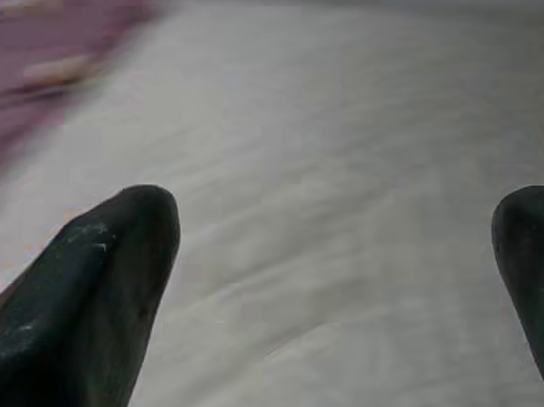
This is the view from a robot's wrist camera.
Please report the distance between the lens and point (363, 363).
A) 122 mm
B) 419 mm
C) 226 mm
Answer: B) 419 mm
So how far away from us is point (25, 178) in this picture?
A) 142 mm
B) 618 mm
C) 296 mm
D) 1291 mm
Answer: B) 618 mm
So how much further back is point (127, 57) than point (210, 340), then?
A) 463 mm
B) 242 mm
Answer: A) 463 mm
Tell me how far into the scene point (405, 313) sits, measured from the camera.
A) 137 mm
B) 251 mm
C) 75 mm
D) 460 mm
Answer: D) 460 mm
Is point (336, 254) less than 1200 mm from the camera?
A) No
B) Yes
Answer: B) Yes
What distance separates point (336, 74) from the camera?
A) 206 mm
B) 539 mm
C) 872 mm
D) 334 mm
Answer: C) 872 mm
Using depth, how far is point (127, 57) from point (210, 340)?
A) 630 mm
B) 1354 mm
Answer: A) 630 mm
